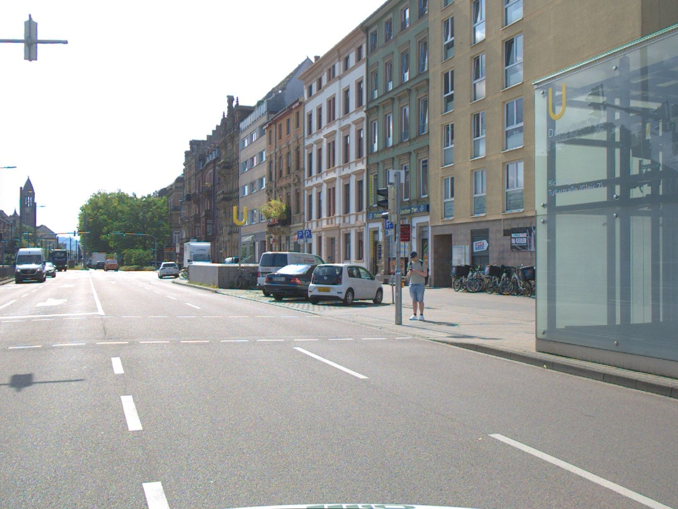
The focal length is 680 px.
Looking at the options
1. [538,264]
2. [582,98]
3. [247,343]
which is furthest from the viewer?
[247,343]

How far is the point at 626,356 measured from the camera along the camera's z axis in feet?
31.6

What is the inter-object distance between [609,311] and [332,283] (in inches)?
639

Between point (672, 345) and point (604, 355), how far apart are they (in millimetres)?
1195

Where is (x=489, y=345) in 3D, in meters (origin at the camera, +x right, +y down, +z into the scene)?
(2.62, 1.51, 11.99)

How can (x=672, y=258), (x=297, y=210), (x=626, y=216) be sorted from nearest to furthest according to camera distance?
(x=672, y=258), (x=626, y=216), (x=297, y=210)

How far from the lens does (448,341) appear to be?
520 inches

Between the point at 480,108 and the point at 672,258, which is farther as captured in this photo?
the point at 480,108

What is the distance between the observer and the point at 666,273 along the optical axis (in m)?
9.03

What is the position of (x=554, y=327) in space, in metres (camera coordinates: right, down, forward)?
(3.45, 1.11, 11.04)

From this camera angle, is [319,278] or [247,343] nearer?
[247,343]

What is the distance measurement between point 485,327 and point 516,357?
5307 millimetres

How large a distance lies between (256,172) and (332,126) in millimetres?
25611

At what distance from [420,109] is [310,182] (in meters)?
20.3

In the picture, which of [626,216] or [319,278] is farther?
[319,278]

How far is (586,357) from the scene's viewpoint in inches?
406

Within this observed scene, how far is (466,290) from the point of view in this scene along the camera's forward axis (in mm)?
33275

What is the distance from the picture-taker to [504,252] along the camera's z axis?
3217 cm

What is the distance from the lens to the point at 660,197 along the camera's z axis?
915 centimetres

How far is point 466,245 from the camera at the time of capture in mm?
35298

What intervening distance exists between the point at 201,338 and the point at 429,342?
4.28 meters

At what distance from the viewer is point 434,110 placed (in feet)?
126

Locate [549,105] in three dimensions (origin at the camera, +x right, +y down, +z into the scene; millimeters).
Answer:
(3390, -2284, 11094)
